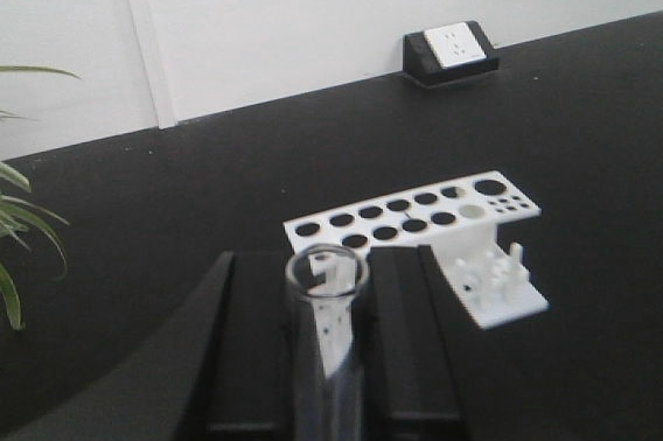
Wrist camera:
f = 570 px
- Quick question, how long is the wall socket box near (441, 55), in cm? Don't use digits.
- Fifteen centimetres
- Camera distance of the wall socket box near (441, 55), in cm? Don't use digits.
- Ninety-nine centimetres
